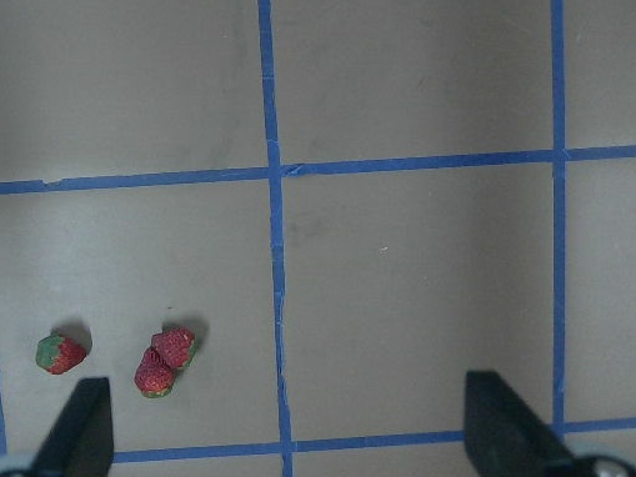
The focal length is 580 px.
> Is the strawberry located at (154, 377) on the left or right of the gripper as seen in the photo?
left
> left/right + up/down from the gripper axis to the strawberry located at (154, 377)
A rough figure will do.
left by 0.08 m, then down by 0.13 m
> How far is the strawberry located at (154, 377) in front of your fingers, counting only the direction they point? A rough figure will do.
0.29 m
